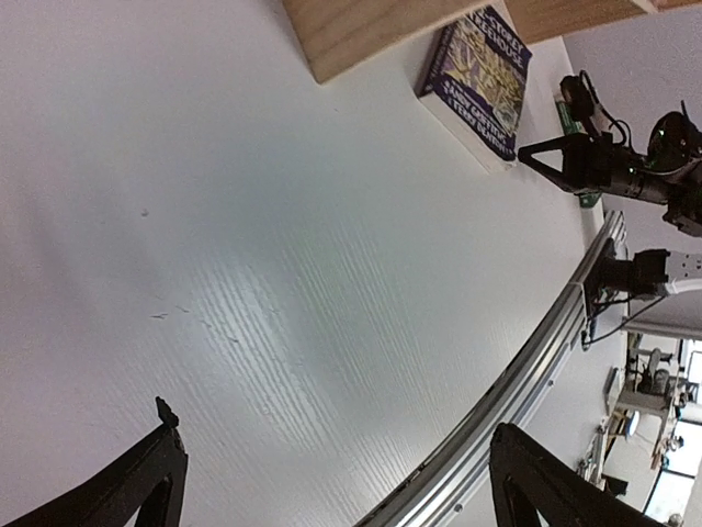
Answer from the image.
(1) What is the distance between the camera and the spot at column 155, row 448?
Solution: 0.08 meters
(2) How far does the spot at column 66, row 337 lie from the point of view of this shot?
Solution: 0.17 meters
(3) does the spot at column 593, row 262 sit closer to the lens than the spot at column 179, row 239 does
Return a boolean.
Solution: False
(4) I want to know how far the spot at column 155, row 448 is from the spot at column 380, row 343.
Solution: 0.24 meters
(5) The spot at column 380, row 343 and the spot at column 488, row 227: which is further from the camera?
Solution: The spot at column 488, row 227
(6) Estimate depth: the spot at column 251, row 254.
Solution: 0.24 meters
